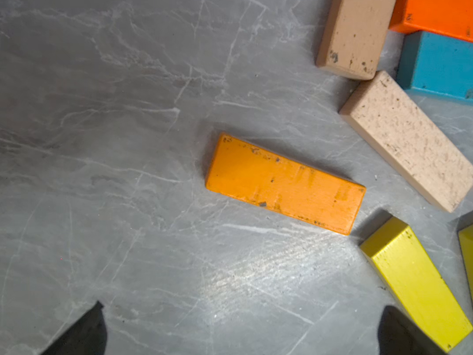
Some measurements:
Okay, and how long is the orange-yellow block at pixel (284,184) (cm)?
8.6 cm
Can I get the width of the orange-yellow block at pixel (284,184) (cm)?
2.7 cm
